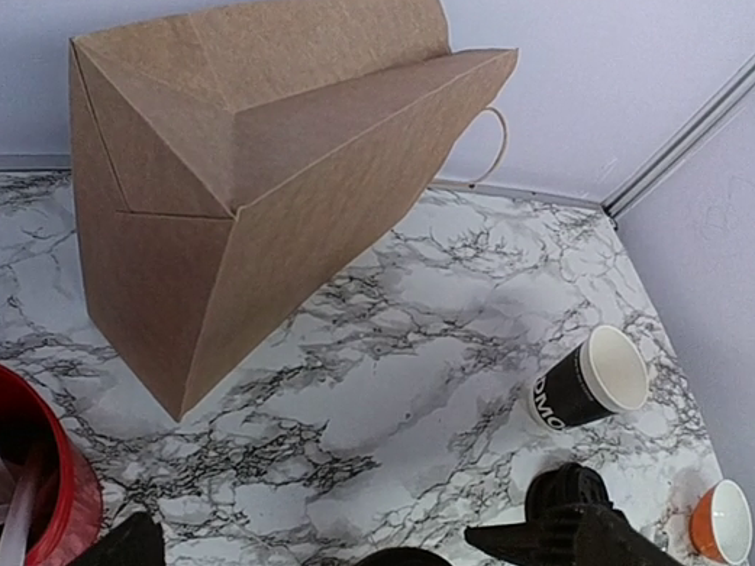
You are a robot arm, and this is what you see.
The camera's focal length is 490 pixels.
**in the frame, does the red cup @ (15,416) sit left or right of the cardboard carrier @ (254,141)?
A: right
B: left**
B

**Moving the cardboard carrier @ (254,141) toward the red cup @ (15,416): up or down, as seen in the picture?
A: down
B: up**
A

